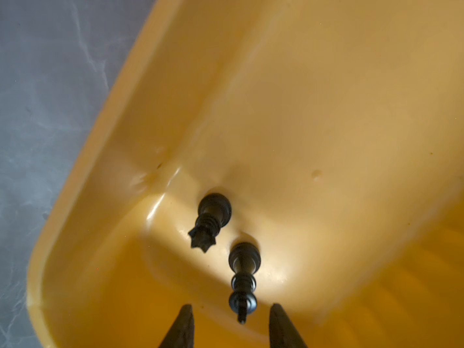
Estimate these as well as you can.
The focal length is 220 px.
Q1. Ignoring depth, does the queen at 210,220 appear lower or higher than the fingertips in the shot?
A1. The queen at 210,220 is higher in the shot.

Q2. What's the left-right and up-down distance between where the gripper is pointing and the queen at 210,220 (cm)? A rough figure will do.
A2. 1 centimeter to the left and 3 centimeters up to line up with the queen at 210,220.

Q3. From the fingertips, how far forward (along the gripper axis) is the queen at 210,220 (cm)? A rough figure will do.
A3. 3 centimeters more.

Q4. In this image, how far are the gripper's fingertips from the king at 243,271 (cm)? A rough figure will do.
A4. Approximately 3 centimeters.

